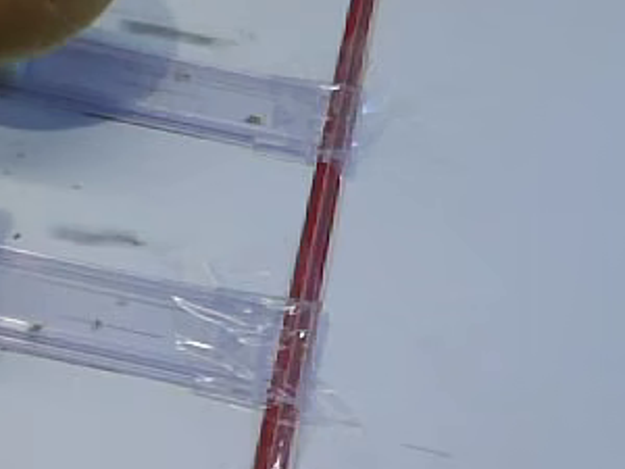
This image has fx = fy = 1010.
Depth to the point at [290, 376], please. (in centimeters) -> 32.9cm.
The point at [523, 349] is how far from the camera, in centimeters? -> 35.0cm.
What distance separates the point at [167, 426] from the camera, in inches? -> 12.3in.
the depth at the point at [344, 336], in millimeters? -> 342mm.
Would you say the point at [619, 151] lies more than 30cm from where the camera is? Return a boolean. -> True
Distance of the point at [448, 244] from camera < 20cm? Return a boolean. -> False
